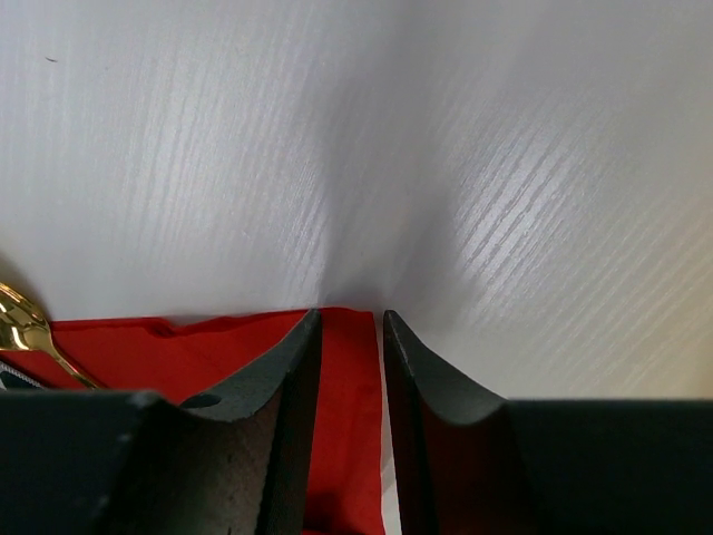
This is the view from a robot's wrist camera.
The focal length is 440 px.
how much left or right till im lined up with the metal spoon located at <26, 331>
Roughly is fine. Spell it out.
thirteen centimetres to the left

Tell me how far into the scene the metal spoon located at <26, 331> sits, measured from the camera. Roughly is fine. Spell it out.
seventeen centimetres

